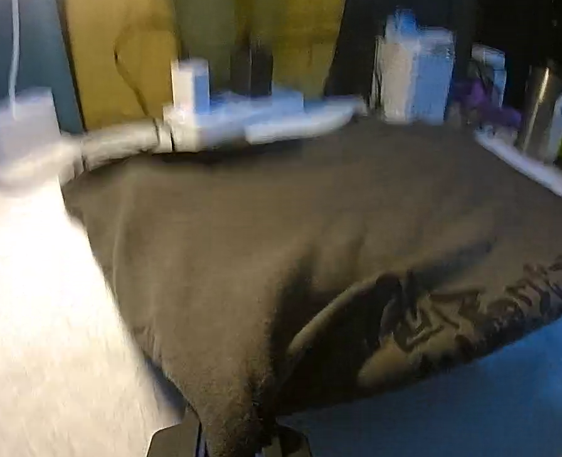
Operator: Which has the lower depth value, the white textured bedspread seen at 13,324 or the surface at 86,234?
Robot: The white textured bedspread seen at 13,324 sits closer.
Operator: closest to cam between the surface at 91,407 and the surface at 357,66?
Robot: The surface at 91,407, I think.
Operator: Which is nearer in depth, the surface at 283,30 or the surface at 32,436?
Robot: The surface at 32,436, by the look of it.
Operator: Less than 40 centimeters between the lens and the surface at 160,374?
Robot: yep
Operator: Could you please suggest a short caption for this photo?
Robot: Gripper holding dark fabric
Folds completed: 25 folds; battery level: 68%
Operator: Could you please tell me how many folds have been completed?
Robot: 25 folds have been completed.
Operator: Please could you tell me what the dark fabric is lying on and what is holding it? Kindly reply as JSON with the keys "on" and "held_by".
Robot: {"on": "a pale surface", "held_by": "the gripper"}
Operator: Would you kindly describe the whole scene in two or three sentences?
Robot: A gripper at the bottom edge holds part of a dark piece of fabric that is spread over a pale surface. The fabric has darker lettering or markings near its right side. Behind it are various blurry items, including white boxy objects and a metallic cylinder on the right.
